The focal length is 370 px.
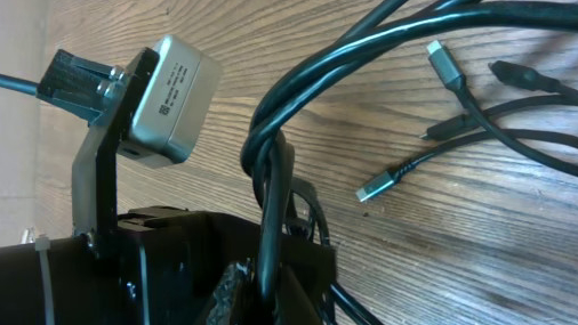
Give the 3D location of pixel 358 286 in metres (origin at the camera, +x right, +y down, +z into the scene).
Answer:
(0.047, 0.085, 0.260)

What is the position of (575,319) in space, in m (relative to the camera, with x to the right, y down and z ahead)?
(0.135, 0.074, 0.185)

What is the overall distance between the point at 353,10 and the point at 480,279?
7.38 inches

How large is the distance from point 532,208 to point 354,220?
0.104 meters

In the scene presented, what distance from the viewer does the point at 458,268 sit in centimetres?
21.8

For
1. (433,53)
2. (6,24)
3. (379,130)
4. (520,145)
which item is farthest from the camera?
(6,24)

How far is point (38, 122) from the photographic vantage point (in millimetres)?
734

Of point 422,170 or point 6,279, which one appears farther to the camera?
point 422,170

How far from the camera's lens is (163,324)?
3.86 inches

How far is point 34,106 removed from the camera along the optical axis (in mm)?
732

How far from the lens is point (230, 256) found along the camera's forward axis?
12.3 cm

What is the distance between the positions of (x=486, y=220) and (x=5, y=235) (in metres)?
0.860

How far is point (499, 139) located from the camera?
20.3 centimetres

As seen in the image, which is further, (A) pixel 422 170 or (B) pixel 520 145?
(A) pixel 422 170

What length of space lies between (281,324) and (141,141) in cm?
8.1

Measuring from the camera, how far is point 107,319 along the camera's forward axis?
10.6cm

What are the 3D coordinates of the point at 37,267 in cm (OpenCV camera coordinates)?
(-7.4, 3.1, 10.5)

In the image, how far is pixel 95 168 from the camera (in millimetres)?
110

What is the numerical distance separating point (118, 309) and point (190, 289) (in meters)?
0.025

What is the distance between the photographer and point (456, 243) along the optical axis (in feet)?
0.715

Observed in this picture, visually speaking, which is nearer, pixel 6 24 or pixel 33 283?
pixel 33 283

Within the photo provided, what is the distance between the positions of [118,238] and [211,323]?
0.205 feet

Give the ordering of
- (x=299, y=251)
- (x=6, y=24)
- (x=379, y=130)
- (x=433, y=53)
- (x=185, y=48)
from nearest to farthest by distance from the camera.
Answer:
(x=185, y=48) < (x=299, y=251) < (x=433, y=53) < (x=379, y=130) < (x=6, y=24)
